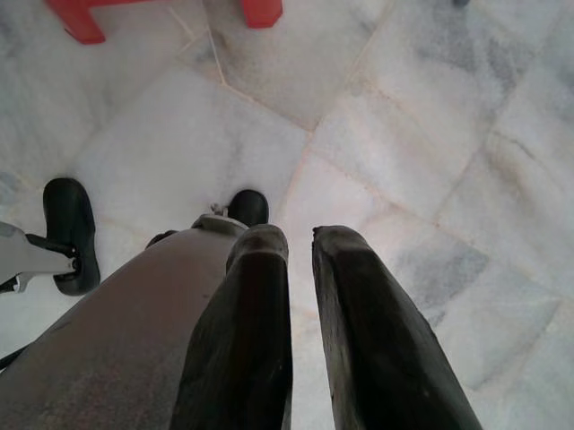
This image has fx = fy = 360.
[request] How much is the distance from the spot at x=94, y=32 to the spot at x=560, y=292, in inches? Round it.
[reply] 37 in
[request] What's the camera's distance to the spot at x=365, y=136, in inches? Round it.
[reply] 25 in
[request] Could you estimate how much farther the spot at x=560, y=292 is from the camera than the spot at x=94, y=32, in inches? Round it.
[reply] 6 in
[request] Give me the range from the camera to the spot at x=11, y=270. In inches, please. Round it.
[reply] 17 in
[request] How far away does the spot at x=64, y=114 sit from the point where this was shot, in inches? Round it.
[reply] 23 in
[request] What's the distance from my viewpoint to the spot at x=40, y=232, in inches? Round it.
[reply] 24 in
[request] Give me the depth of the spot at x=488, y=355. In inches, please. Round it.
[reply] 28 in
